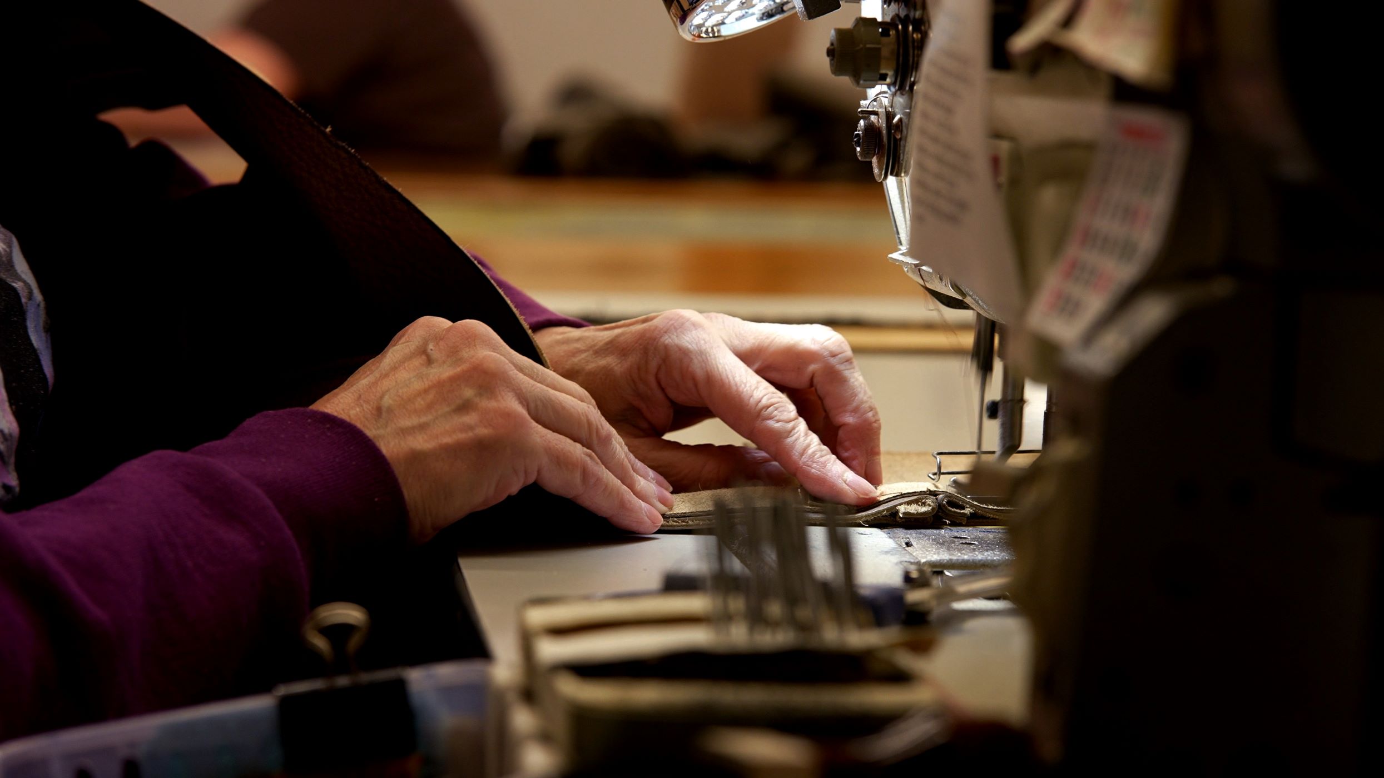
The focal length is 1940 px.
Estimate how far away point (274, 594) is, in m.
0.92
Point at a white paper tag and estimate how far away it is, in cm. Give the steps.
Position in the image: (1114, 222)
Opposite edges: (1056, 344), (1167, 111)
Span in the image = sqrt((1167 - 1056)**2 + (344 - 111)**2) = 258 px
Actual span ~ 10.0 cm
Distance from the camera = focal length * actual span / span in the image = 1940 * 10.0 / 258 = 75.2 cm
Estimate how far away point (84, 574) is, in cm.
86.6
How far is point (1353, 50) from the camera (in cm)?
70.4
